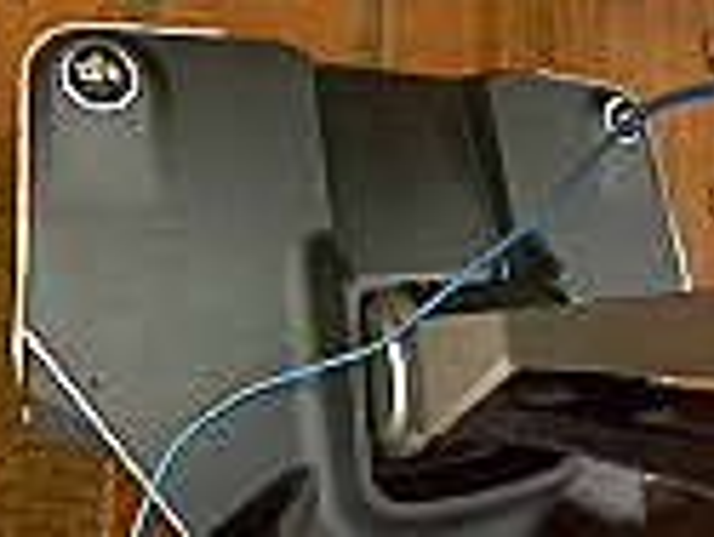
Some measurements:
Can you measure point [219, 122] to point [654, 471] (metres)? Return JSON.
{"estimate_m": 0.389}
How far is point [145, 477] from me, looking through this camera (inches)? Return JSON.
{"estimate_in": 14.7}
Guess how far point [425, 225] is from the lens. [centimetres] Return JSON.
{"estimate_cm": 51.4}
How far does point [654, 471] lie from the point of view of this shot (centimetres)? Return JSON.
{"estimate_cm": 22.1}
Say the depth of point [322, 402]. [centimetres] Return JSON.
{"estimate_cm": 40.8}
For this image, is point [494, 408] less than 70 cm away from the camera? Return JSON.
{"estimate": true}
